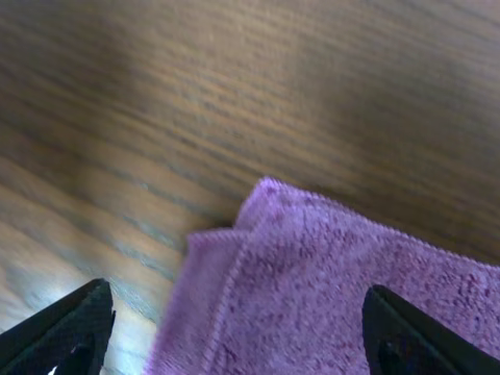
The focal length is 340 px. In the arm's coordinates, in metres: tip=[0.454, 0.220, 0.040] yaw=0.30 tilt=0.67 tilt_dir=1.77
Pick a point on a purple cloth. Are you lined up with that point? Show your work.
Purple cloth: pixel (279, 272)
Going straight down, the gripper lands at: (233, 306)
Error right in the picture ≈ 0.014 m
Error up in the picture ≈ 0.010 m
Picture right, in the arm's axes = (cos(yaw), sin(yaw)) = (cos(0.30), sin(0.30)) = (0.955, 0.296)
Picture up, in the arm's axes = (-sin(yaw), cos(yaw)) = (-0.296, 0.955)
Move = error right × picture right + error up × picture up = 0.014 × (0.955, 0.296) + 0.010 × (-0.296, 0.955) = (0.010, 0.014) m
Goal = tip + move = (0.454, 0.220) + (0.010, 0.014) = (0.464, 0.234) m
Distance to move = √(0.010² + 0.014²) = 0.017 m
Lined up (within 0.02 m)? 0.017 < 0.02, so yes
